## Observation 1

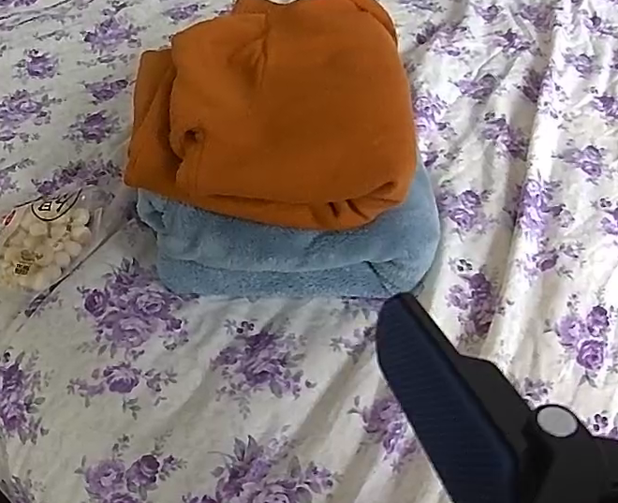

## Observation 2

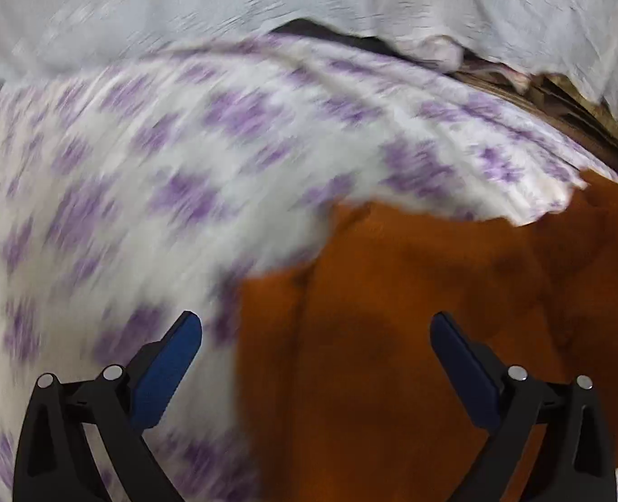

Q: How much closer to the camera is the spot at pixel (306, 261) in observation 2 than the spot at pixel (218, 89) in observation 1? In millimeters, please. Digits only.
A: 166
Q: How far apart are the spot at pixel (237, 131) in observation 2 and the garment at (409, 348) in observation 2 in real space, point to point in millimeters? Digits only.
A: 197
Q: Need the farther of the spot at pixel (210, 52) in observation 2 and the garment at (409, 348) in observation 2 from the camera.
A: spot at pixel (210, 52) in observation 2
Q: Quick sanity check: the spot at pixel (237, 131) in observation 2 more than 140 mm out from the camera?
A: Yes
